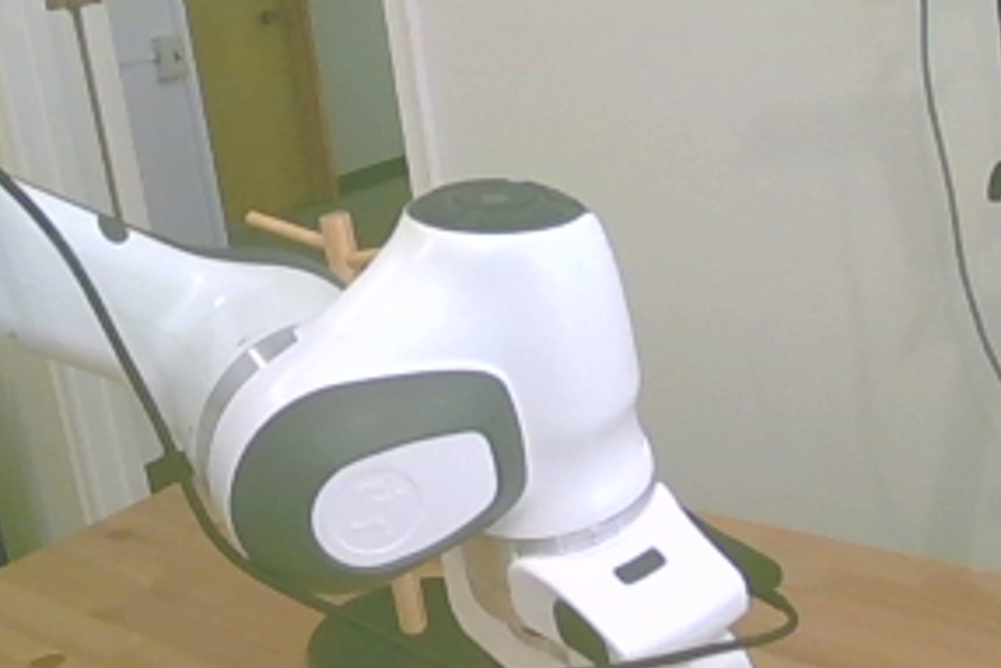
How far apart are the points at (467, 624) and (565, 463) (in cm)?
18.4
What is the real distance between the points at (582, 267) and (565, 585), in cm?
12.6
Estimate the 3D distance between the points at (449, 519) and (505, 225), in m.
0.108
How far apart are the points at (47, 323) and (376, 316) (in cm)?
13.9
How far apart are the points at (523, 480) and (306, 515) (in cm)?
8.4
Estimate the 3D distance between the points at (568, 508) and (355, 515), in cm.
9.4
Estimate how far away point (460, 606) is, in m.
0.679
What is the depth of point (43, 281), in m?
0.533
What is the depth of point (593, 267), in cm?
51.7
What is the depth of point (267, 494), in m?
0.477
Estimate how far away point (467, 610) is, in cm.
67.3
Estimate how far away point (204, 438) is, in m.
0.511
